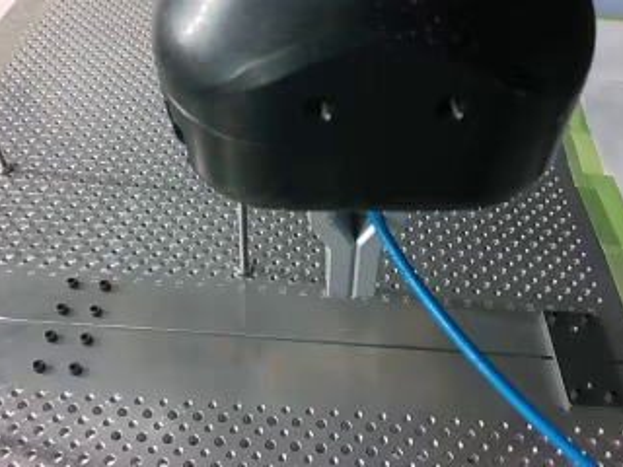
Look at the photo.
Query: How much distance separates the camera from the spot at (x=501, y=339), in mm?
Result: 547
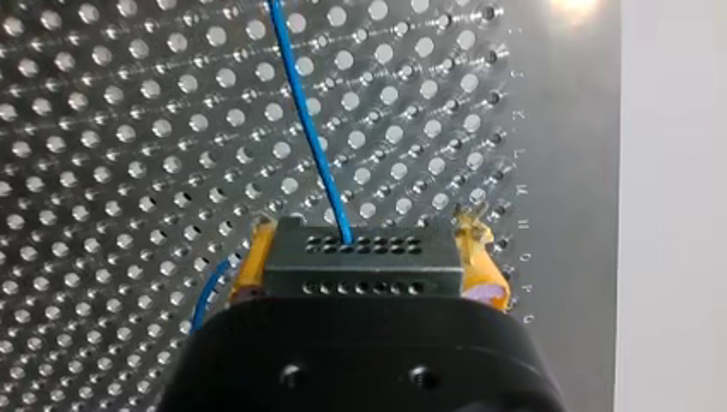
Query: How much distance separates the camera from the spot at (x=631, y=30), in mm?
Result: 285
